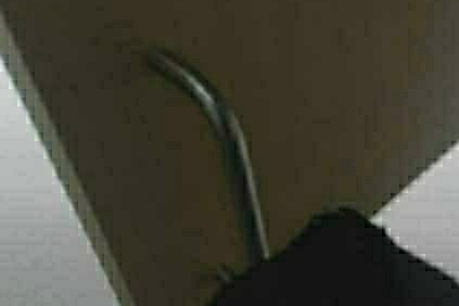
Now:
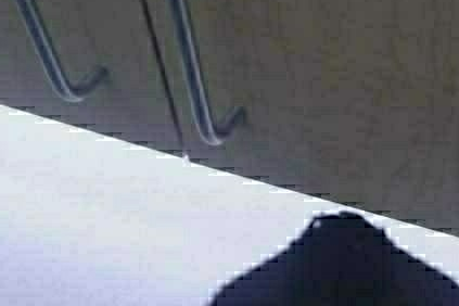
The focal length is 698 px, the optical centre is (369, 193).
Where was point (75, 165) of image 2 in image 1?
out of view
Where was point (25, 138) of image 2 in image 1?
out of view
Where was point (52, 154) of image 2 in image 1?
out of view
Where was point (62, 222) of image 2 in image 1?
out of view
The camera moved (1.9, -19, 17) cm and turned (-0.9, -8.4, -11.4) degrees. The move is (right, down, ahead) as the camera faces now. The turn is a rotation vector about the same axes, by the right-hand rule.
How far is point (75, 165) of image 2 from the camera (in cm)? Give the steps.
Same point in image 1: out of view, so can't triangulate
Depth ~ 72.9 cm
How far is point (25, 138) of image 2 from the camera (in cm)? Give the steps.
Same point in image 1: out of view, so can't triangulate
Depth ~ 75.5 cm
